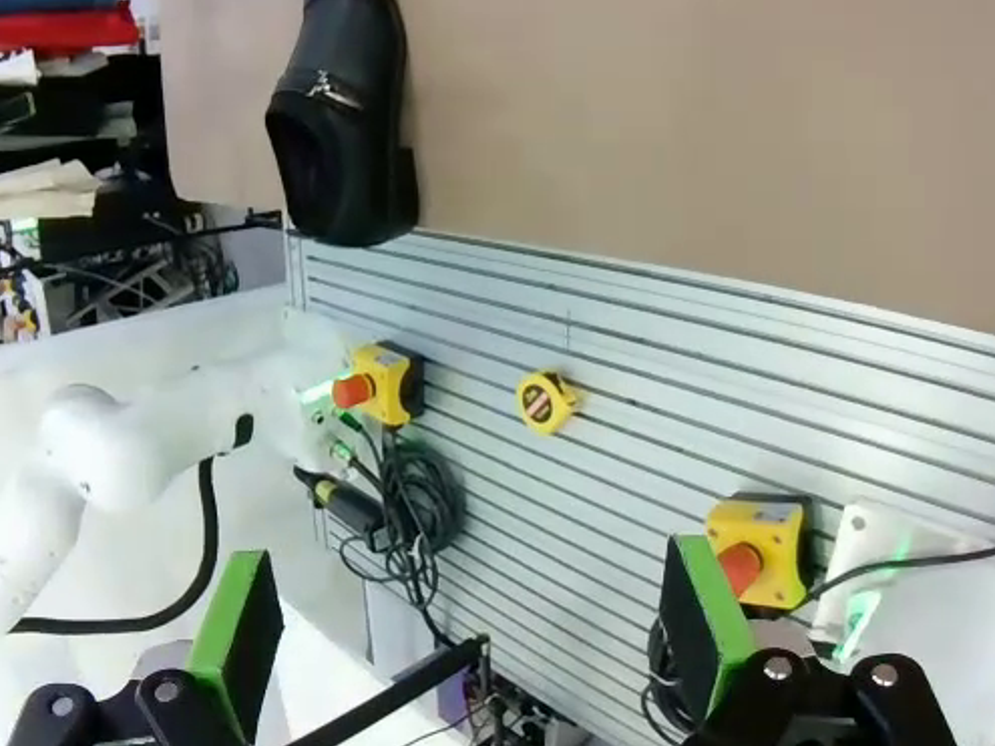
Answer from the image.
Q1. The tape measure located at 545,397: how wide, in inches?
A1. I'd say 2.2 inches.

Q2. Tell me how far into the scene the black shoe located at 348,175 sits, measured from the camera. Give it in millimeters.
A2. It's about 541 millimeters away.

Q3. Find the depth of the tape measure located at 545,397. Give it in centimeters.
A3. That's 70.6 centimeters.

